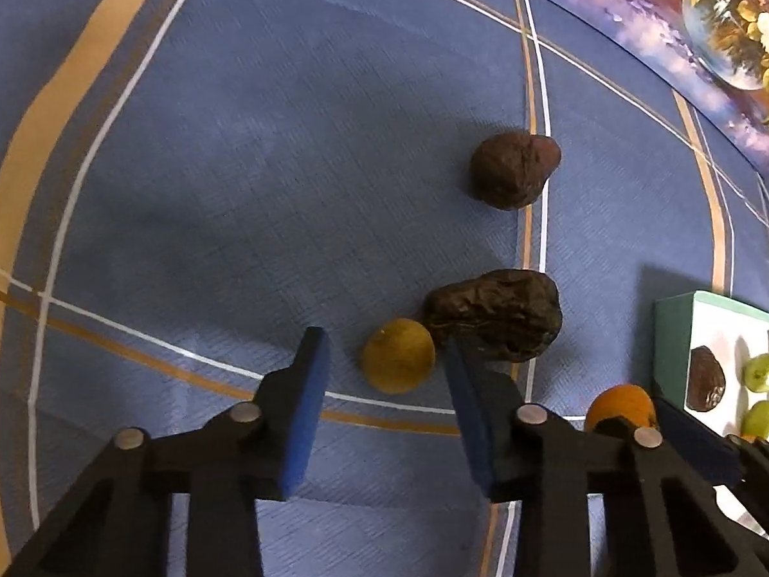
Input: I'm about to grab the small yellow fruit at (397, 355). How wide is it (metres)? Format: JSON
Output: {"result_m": 0.026}
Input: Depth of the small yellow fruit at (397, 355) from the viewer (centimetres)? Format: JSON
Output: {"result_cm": 12.5}
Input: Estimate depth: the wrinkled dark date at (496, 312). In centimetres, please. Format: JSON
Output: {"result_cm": 13.8}
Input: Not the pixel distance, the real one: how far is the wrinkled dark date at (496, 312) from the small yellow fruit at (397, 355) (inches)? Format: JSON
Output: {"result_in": 1.6}
